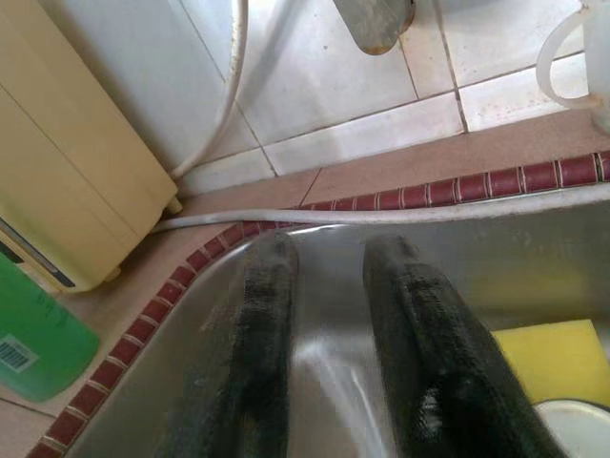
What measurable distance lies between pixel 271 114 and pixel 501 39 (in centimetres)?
19.4

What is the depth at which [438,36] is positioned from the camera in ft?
0.883

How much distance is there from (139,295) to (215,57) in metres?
0.221

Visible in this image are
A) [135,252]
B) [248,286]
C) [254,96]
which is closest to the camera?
[248,286]

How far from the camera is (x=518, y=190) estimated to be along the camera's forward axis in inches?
9.13

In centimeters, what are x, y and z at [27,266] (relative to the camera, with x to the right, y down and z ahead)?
(-24.2, 3.7, 33.2)

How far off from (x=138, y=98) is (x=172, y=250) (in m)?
0.164

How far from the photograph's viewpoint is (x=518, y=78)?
26.8cm

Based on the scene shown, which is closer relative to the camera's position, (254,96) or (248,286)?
(248,286)

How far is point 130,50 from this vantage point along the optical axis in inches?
14.36

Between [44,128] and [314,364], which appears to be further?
[314,364]

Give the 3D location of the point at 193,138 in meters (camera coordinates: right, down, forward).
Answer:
(-0.118, -0.091, 0.410)

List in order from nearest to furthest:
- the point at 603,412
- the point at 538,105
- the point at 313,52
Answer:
the point at 603,412, the point at 538,105, the point at 313,52

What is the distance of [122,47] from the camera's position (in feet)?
1.201

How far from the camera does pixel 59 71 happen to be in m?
0.338

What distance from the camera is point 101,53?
0.379 meters

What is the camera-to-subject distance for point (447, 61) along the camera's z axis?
0.910 feet

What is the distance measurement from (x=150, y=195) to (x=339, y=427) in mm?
289

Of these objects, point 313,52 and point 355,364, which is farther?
point 355,364

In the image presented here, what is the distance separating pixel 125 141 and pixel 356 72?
240 millimetres

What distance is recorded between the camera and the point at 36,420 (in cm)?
26.0

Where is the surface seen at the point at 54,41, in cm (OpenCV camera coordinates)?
(-22.2, -16.2, 34.0)

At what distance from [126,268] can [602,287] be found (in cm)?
39.9
